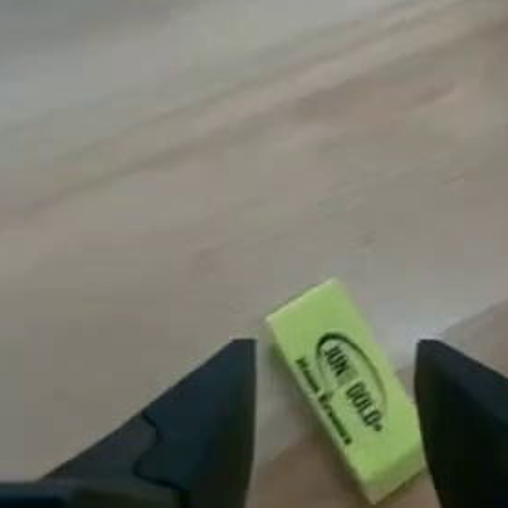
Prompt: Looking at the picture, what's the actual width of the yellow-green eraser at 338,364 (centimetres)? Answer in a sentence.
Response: Side to side, the width of the yellow-green eraser at 338,364 is about 2.2 centimetres.

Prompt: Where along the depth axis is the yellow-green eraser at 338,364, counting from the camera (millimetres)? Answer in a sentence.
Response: Measured from the camera, the yellow-green eraser at 338,364 is 140 millimetres away.

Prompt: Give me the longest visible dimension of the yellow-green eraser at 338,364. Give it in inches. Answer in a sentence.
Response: A ruler laid along the yellow-green eraser at 338,364 would read about 2.0 inches.

